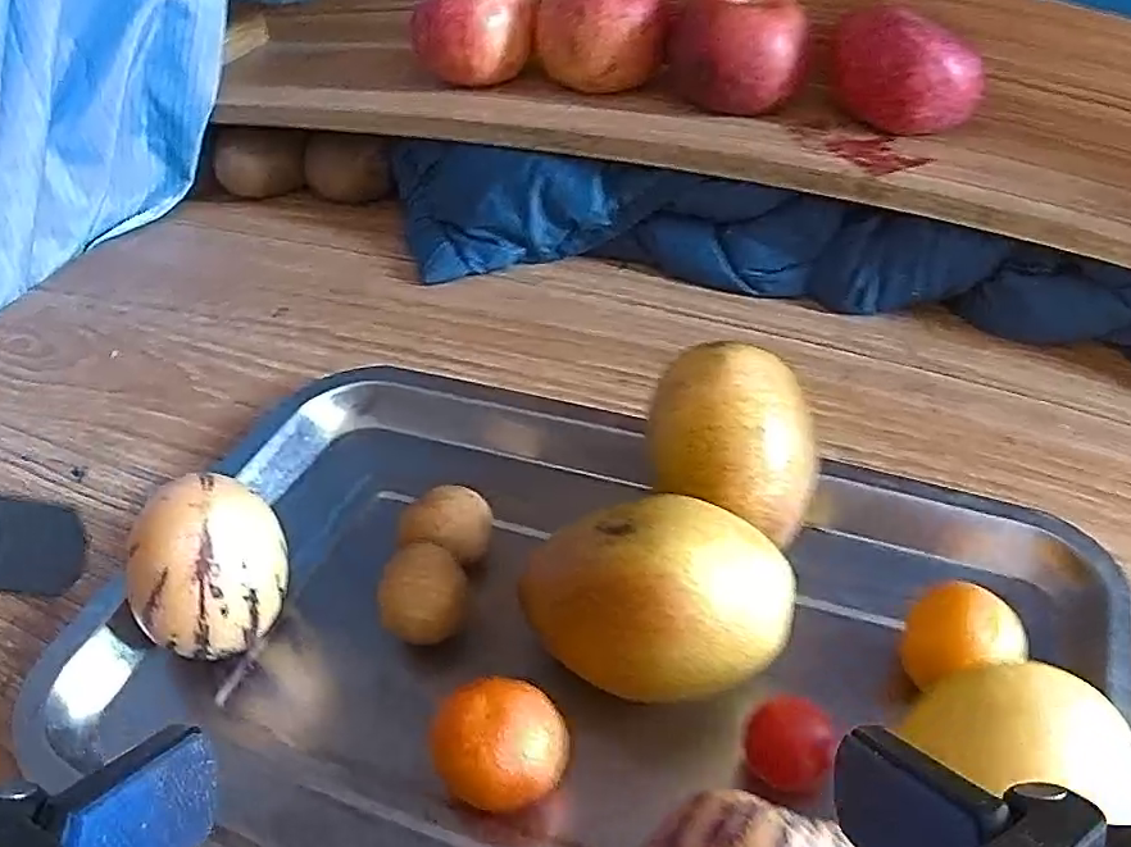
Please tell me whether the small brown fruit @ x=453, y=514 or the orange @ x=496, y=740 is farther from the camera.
The small brown fruit

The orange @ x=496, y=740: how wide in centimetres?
Around 3.4 cm

